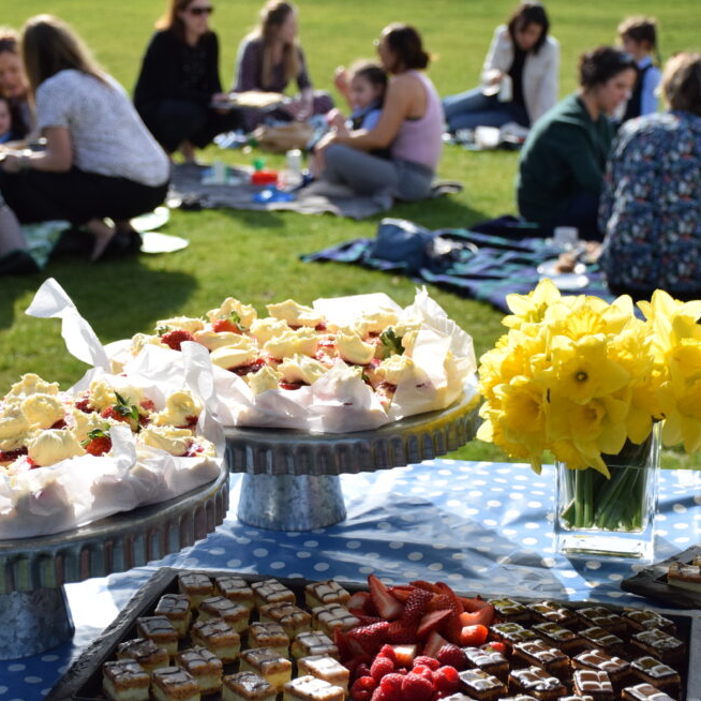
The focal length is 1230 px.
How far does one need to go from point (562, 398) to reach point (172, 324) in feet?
3.37

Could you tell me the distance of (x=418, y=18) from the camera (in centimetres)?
2119

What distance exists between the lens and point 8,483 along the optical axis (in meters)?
1.92

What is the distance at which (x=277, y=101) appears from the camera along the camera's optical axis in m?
8.89

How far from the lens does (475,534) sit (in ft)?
8.83

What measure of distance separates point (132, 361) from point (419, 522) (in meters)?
0.74

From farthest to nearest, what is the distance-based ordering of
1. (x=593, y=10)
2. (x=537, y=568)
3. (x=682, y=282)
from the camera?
1. (x=593, y=10)
2. (x=682, y=282)
3. (x=537, y=568)

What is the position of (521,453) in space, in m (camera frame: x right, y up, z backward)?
(0.31, -0.19, -2.24)

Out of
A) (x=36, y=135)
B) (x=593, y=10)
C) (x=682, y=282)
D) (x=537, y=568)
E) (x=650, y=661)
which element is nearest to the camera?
(x=650, y=661)

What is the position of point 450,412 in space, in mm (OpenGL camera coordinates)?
(207, -127, -2535)

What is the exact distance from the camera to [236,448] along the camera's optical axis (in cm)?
241

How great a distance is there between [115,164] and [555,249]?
2350 millimetres

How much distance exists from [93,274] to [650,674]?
4857 millimetres

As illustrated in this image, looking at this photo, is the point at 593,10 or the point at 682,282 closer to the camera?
the point at 682,282

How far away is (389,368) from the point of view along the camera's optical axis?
8.33 ft

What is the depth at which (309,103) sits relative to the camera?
31.5ft

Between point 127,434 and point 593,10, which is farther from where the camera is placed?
point 593,10

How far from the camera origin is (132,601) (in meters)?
2.16

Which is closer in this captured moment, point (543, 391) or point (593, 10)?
point (543, 391)

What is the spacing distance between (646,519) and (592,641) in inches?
19.3

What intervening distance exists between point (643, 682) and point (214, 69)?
754 centimetres

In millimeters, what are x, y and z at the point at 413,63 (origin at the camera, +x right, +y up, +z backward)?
(377, 1723, -7376)

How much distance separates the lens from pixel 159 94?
8627mm
